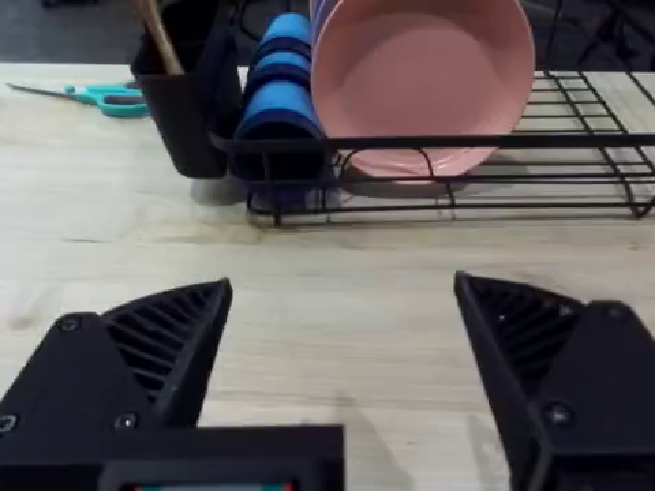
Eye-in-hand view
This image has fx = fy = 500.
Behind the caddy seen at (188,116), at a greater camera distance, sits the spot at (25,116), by 19.1 cm.
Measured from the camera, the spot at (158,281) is 39.4 cm away.
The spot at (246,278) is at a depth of 39.5 cm.
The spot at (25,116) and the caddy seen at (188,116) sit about 30.9 cm from each other.
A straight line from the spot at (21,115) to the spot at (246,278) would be 37.8 cm long.
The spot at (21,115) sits 57.2 cm from the camera.
